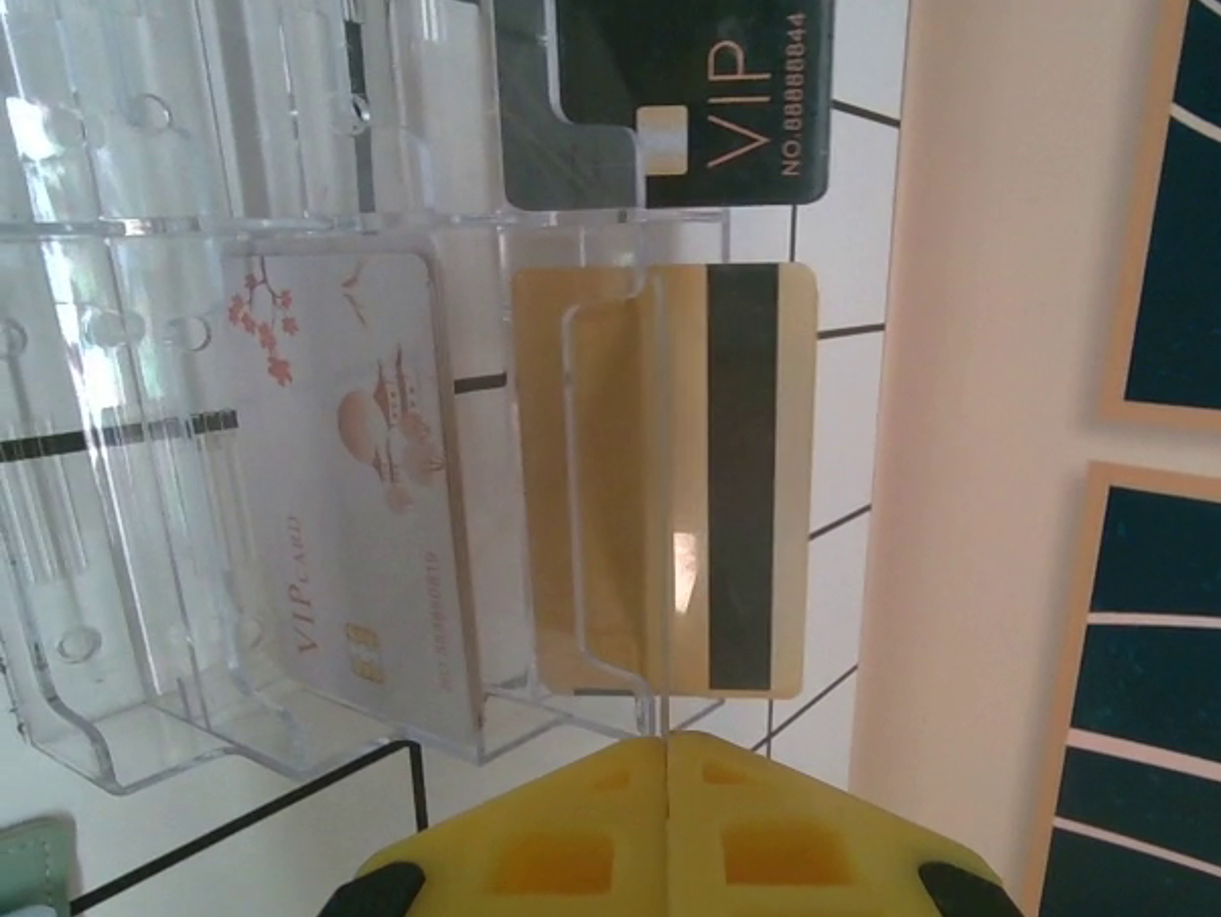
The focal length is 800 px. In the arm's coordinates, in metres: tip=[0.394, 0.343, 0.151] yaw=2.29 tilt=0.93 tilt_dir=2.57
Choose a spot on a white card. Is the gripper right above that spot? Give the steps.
White card: pixel (343, 479)
Going straight down, the gripper lands at: (181, 565)
Error right in the image ≈ 0.008 m
Error up in the image ≈ 0.025 m
Image right, in the arm's axes = (cos(yaw), sin(yaw)) = (cos(2.29), sin(2.29)) = (-0.659, 0.752)
Image up, in the arm's axes = (-sin(yaw), cos(yaw)) = (-0.752, -0.659)
Move = error right · image right + error up · image up = 0.008 · (-0.659, 0.752) + 0.025 · (-0.752, -0.659) = (-0.024, -0.010) m
Goal = tip + move = (0.394, 0.343) + (-0.024, -0.010) = (0.370, 0.333) m
Distance to move = √((-0.024)² + (-0.010)²) = 0.026 m
Lined up (within 0.02 m)? 0.026 ≥ 0.02, so no
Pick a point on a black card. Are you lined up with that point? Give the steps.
Black card: pixel (668, 96)
Going straight down, the gripper lands at: (181, 565)
Error right in the image ≈ 0.047 m
Error up in the image ≈ 0.085 m
Image right, in the arm's axes = (cos(yaw), sin(yaw)) = (cos(2.29), sin(2.29)) = (-0.659, 0.752)
Image up, in the arm's axes = (-sin(yaw), cos(yaw)) = (-0.752, -0.659)
Move = error right · image right + error up · image up = 0.047 · (-0.659, 0.752) + 0.085 · (-0.752, -0.659) = (-0.095, -0.021) m
Goal = tip + move = (0.394, 0.343) + (-0.095, -0.021) = (0.299, 0.322) m
Distance to move = √((-0.095)² + (-0.021)²) = 0.097 m
Lined up (within 0.02 m)? 0.097 ≥ 0.02, so no
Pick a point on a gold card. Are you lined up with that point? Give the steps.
Gold card: pixel (731, 479)
Going straight down, the gripper lands at: (181, 565)
Error right in the image ≈ 0.056 m
Error up in the image ≈ 0.021 m
Image right, in the arm's axes = (cos(yaw), sin(yaw)) = (cos(2.29), sin(2.29)) = (-0.659, 0.752)
Image up, in the arm's axes = (-sin(yaw), cos(yaw)) = (-0.752, -0.659)
Move = error right · image right + error up · image up = 0.056 · (-0.659, 0.752) + 0.021 · (-0.752, -0.659) = (-0.053, 0.028) m
Goal = tip + move = (0.394, 0.343) + (-0.053, 0.028) = (0.341, 0.371) m
Distance to move = √((-0.053)² + 0.028²) = 0.060 m
Lined up (within 0.02 m)? 0.060 ≥ 0.02, so no
